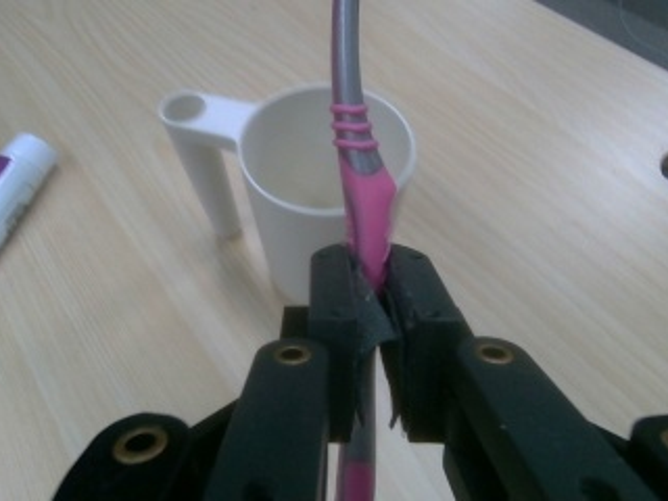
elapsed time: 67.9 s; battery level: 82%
Measure how much further back the surface at (30, 49) is relative to the surface at (466, 422). 31.3 centimeters
Which has the lower depth value, the surface at (138, 326) or the white cup seen at (299, 209)? the white cup seen at (299, 209)
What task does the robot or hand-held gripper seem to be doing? It seems to be putting a toothbrush into a cup, or taking it out.
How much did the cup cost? The photo can't show what the cup cost, so I can't tell.
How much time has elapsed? The elapsed time is 67.9 s.
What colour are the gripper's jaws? Black
Distance from the white cup seen at (299, 209) to the surface at (216, 280)? 11.1 centimeters
